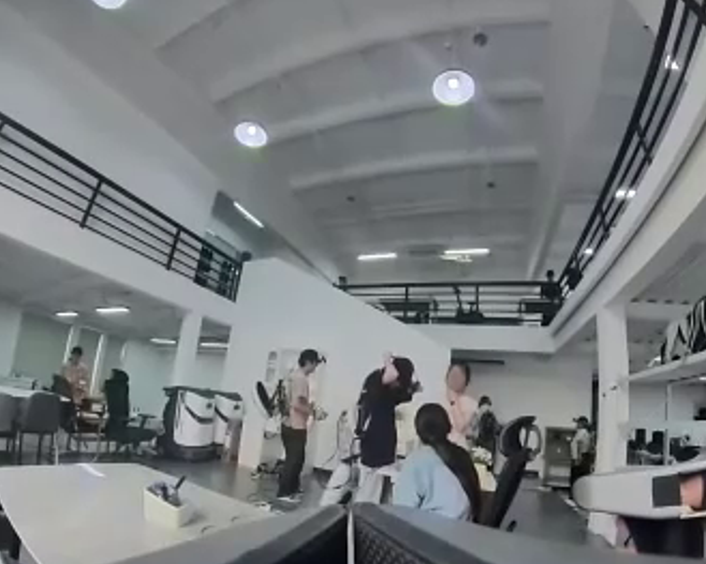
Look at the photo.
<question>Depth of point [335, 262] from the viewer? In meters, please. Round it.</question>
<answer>about 9.52 meters</answer>
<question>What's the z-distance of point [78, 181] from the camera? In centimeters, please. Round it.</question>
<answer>about 332 centimeters</answer>
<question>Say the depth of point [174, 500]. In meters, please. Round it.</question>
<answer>about 0.68 meters</answer>
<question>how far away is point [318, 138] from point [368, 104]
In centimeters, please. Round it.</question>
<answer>about 120 centimeters</answer>
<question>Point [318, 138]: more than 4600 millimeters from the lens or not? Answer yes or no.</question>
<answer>yes</answer>
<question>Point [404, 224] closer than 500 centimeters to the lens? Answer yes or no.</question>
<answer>no</answer>
